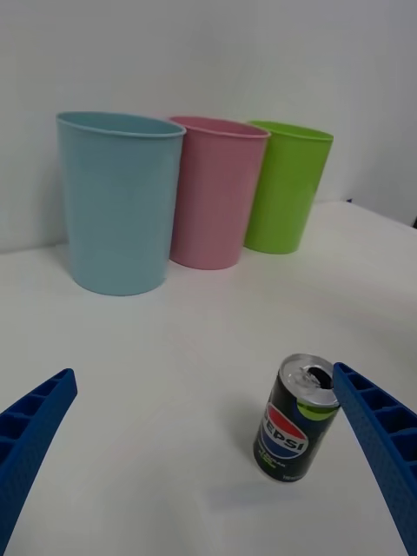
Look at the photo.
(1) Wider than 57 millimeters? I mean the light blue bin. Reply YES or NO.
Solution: YES
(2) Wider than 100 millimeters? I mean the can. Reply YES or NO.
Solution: NO
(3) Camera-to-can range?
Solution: 243 millimeters
